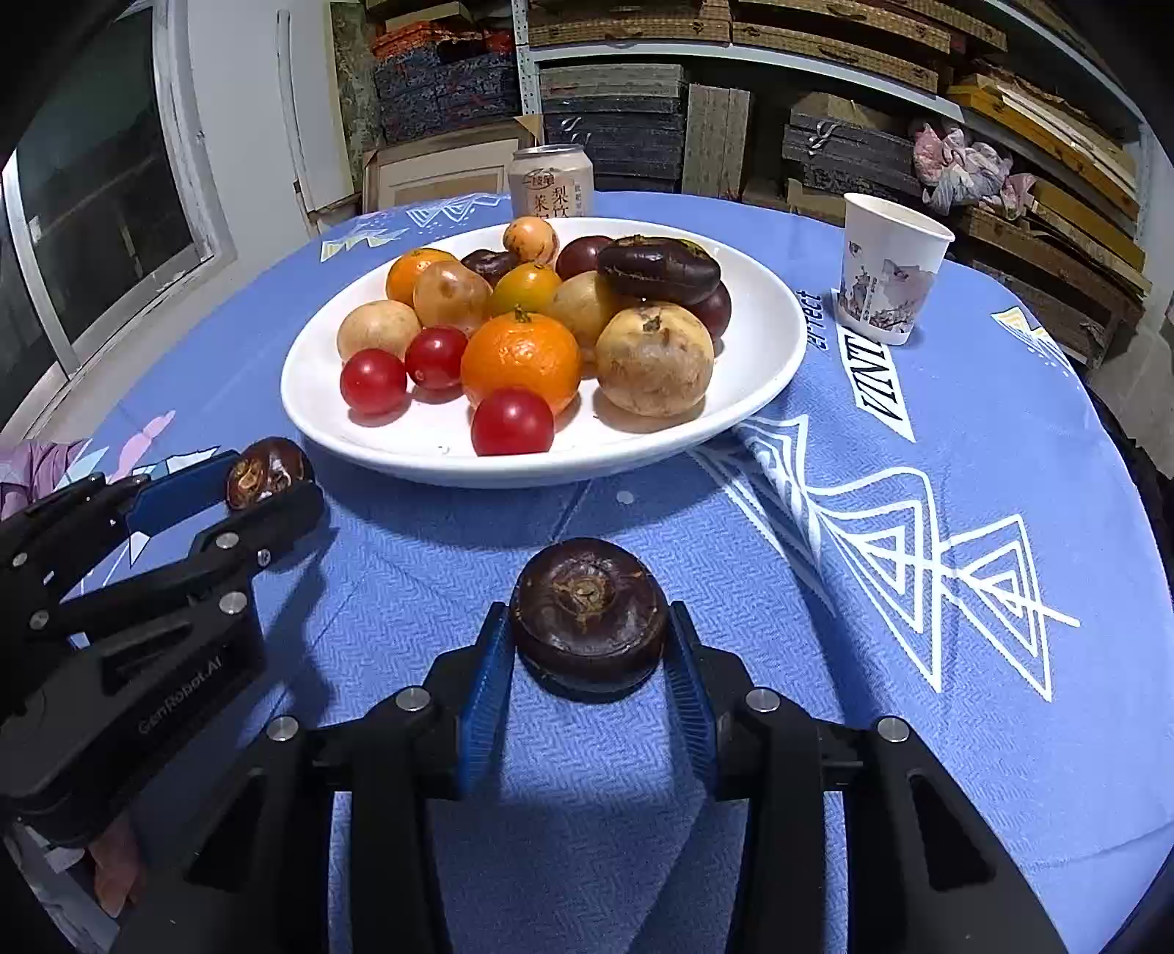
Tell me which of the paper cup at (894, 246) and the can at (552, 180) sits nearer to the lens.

the paper cup

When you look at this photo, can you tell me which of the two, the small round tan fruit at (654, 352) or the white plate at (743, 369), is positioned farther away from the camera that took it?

the white plate

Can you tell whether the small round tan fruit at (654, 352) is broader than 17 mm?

yes

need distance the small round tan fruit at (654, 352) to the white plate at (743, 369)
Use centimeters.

roughly 5.7 cm

